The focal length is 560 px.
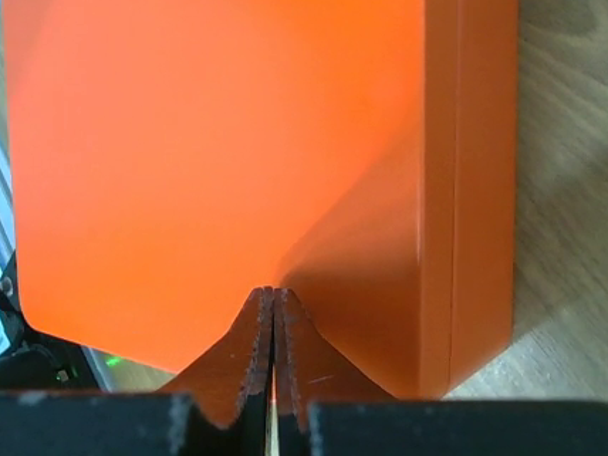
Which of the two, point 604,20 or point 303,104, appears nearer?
point 303,104

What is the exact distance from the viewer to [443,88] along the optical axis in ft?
0.415

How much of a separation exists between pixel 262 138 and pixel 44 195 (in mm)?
110

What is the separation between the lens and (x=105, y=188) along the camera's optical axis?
18.4 centimetres

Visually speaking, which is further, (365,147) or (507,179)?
(507,179)

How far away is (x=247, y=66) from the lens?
14.5 cm

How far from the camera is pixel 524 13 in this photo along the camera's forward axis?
0.169 meters

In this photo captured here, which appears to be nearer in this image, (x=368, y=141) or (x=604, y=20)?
(x=368, y=141)

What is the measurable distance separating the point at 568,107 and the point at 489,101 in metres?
0.032

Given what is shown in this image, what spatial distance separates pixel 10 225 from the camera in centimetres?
39.3

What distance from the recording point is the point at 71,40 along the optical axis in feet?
0.616

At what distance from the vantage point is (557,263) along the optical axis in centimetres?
17.3

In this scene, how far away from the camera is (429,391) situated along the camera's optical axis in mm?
128

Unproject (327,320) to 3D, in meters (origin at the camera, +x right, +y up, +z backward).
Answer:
(0.006, -0.023, -0.136)

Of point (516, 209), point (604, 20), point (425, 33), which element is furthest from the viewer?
point (516, 209)

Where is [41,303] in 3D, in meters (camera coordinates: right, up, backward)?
(-0.106, -0.031, -0.218)

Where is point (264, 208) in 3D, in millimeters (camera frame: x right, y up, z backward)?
(-10, 5, -145)

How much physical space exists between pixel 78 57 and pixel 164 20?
0.145 ft

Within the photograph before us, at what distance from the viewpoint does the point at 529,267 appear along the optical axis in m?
0.178

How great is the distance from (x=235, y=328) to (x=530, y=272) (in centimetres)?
10.8

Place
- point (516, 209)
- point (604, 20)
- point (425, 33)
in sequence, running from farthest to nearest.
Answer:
1. point (516, 209)
2. point (604, 20)
3. point (425, 33)

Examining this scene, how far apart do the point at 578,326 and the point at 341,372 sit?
4.51 inches

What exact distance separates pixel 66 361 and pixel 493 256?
279mm
